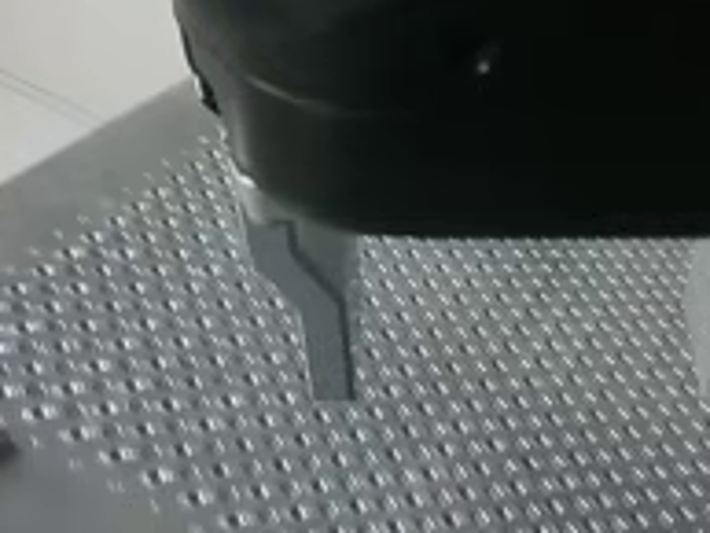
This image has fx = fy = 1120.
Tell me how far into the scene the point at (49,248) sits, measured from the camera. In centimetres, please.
~60.2 centimetres
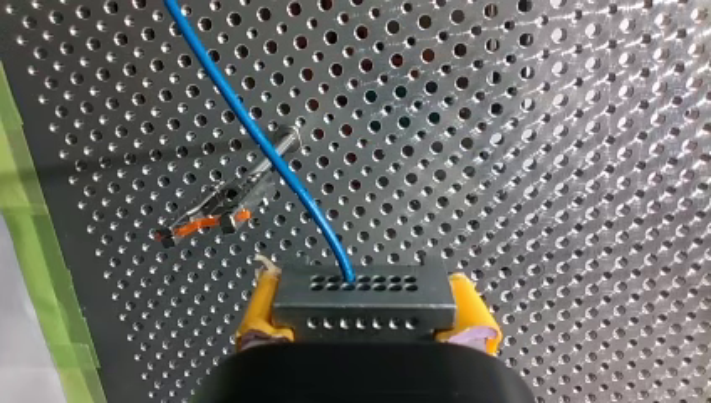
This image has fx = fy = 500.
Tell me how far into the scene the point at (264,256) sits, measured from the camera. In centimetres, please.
~37.7 centimetres
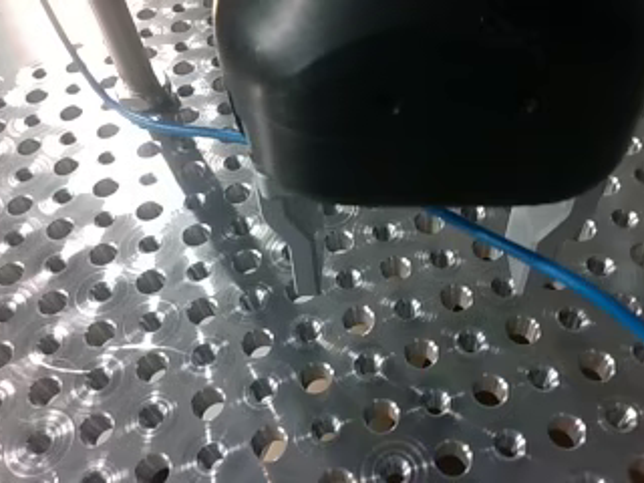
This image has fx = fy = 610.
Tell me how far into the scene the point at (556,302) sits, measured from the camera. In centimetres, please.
~15.7 centimetres
